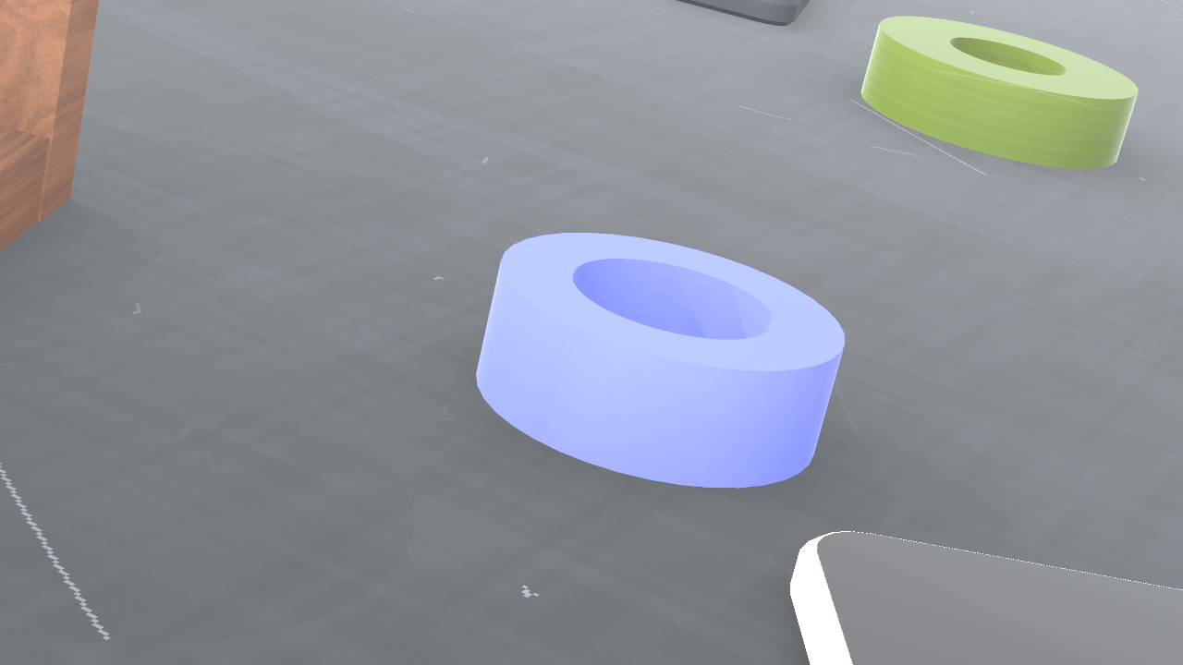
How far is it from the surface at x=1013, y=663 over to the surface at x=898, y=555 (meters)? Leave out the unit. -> 0.028
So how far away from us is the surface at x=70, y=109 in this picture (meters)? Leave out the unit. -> 0.367
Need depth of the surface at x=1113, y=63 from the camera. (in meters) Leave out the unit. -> 0.717
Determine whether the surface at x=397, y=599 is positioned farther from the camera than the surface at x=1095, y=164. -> No.
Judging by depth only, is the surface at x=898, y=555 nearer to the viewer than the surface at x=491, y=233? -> Yes.
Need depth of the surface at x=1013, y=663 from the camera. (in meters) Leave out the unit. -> 0.273
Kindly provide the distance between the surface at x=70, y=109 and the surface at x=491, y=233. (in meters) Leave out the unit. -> 0.084
